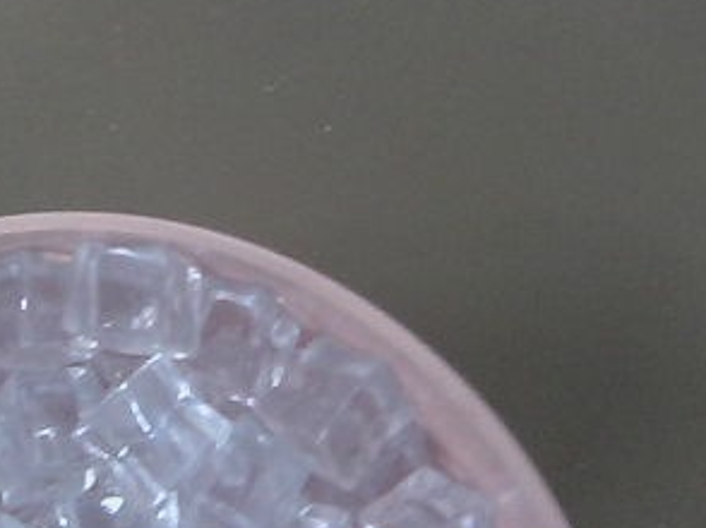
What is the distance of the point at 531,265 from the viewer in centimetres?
30.6

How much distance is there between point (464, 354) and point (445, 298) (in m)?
0.016

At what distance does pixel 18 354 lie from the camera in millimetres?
233

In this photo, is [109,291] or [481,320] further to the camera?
[481,320]

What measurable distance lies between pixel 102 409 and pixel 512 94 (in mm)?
142

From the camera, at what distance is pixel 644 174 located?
30.6cm

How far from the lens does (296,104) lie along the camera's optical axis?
0.306m

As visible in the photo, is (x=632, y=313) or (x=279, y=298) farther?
(x=632, y=313)

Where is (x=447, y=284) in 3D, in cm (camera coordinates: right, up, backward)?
(2.5, -0.5, -30.6)

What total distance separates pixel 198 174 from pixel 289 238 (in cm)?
3.1

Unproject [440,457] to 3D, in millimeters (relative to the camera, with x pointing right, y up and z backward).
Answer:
(19, -42, -249)

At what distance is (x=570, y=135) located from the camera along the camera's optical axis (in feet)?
1.003

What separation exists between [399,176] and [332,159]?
19 millimetres

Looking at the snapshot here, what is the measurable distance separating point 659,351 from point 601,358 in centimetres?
1.5

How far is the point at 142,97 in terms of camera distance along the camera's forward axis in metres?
0.306

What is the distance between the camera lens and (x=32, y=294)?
8.95 inches

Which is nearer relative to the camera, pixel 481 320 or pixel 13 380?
pixel 13 380

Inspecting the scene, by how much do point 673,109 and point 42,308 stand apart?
0.175 meters

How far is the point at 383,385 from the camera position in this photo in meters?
0.241

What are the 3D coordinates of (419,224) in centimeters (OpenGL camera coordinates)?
(1.8, 1.1, -30.6)

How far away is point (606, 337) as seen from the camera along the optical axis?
1.006 ft
